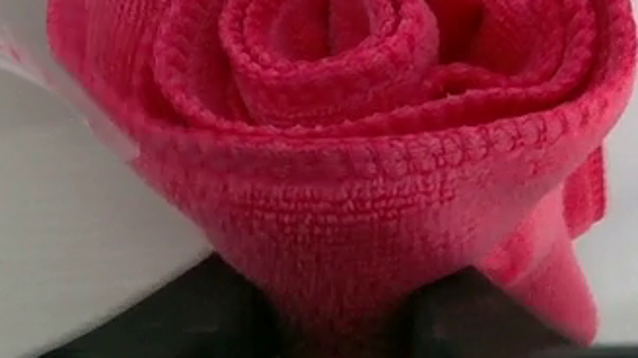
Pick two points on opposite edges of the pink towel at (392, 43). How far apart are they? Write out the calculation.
Physical span: about 8.8 cm
Edge pixels: (50, 31), (637, 52)
Apparent span = sqrt((637 - 50)^2 + (52 - 31)^2) = 587 px
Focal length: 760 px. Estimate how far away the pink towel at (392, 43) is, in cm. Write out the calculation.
Distance = focal length * physical span / apparent span = 760 * 8.8 / 587 = 11.4 cm
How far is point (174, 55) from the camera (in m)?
0.109
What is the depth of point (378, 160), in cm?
8.6
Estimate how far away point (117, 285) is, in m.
0.184
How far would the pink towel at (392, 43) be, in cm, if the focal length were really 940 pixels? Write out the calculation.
Distance = focal length * physical span / apparent span = 940 * 8.8 / 587 = 14.1 cm
